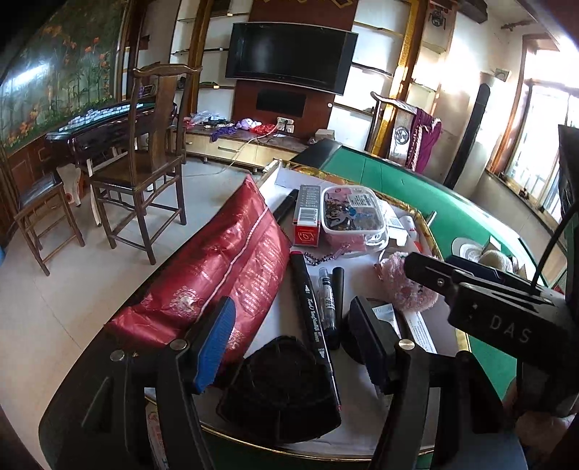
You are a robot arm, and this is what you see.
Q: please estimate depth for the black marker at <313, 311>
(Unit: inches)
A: The z-distance from the camera to the black marker at <313, 311> is 6.1 inches.
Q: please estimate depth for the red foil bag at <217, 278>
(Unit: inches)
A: The z-distance from the camera to the red foil bag at <217, 278> is 4.6 inches.
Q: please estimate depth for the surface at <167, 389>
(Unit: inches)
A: The z-distance from the camera to the surface at <167, 389> is 1.9 inches.
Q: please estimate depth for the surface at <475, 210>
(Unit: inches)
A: The z-distance from the camera to the surface at <475, 210> is 21.4 inches.
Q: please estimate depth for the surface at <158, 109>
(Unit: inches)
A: The z-distance from the camera to the surface at <158, 109> is 26.0 inches.
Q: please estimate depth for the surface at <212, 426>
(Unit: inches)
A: The z-distance from the camera to the surface at <212, 426> is 3.7 inches.
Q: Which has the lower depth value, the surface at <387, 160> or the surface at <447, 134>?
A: Between the surface at <387, 160> and the surface at <447, 134>, the lens is nearest to the surface at <387, 160>.
